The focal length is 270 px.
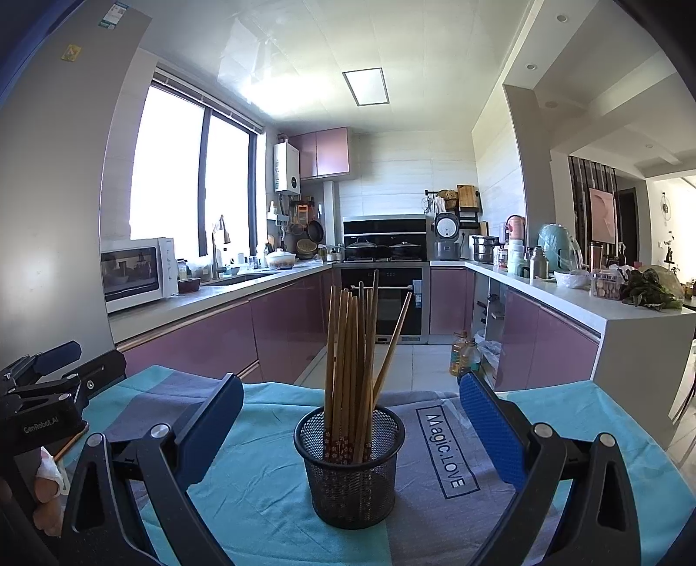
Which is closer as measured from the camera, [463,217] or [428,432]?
[428,432]

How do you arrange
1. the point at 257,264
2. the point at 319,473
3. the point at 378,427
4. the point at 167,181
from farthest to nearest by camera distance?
the point at 257,264 > the point at 167,181 > the point at 378,427 > the point at 319,473

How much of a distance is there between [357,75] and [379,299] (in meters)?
1.872

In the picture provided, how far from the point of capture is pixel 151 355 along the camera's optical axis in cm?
61.8

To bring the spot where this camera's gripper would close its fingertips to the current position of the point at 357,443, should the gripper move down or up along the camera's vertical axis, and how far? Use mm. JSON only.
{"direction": "down", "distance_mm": 80}

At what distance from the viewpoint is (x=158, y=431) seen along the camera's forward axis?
0.057 meters

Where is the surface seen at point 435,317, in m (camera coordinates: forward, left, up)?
(2.284, -0.758, -0.140)

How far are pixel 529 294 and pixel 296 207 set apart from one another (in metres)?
2.364

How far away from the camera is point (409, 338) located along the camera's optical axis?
237.8 cm

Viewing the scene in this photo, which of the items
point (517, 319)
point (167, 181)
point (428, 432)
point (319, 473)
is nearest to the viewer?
point (319, 473)

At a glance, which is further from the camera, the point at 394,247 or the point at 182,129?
the point at 394,247

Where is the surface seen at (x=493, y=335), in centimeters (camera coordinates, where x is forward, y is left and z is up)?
(150.6, -90.0, -20.9)

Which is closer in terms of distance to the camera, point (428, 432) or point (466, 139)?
point (428, 432)

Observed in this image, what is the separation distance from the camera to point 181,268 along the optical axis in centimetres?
128.8

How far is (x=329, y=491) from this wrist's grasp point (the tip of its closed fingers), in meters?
0.115

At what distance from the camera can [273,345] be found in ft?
4.594

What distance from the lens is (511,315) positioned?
1099mm

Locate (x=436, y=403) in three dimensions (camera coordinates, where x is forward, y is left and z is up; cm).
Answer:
(34.7, -12.3, -14.4)

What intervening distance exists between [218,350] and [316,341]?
1.170m

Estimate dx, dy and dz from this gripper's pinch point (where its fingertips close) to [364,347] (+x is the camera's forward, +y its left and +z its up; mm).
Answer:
(104, -12, -3)

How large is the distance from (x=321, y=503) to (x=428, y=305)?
2.216 metres

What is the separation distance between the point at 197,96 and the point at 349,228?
1943 mm

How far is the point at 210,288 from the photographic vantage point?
3.821 feet

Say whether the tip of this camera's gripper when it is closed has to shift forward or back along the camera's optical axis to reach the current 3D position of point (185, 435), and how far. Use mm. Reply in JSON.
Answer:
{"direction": "back", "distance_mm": 68}

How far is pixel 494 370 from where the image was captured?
1360 mm

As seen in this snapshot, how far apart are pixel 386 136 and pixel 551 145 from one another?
1.790m

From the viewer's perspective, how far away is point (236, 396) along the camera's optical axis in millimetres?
93
